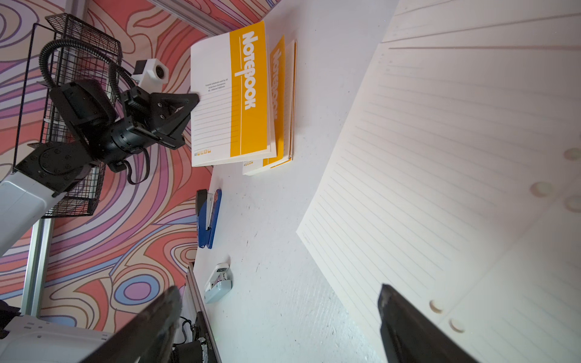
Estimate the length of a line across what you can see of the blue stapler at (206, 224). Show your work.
Actual size ~ 13.3 cm
Edges: (206, 246), (208, 194)
Apparent size = sqrt((208 - 206)**2 + (246 - 194)**2) = 52 px
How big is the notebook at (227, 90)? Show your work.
Actual size ~ 20.5 cm
Edges: (223, 34), (234, 161)
Apparent size = sqrt((234 - 223)**2 + (161 - 34)**2) = 127 px
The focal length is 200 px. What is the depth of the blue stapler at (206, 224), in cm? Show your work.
Depth = focal length * actual size / apparent size = 200 * 13.3 / 52 = 51.2 cm
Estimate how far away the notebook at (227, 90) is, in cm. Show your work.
Depth = focal length * actual size / apparent size = 200 * 20.5 / 127 = 32.3 cm
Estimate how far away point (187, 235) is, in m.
0.703
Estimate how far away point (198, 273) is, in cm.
61.3
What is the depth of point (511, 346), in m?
0.112
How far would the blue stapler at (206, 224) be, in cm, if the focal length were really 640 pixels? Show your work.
Depth = focal length * actual size / apparent size = 640 * 13.3 / 52 = 163.7 cm
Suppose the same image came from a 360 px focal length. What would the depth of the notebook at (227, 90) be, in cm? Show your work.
Depth = focal length * actual size / apparent size = 360 * 20.5 / 127 = 58.1 cm
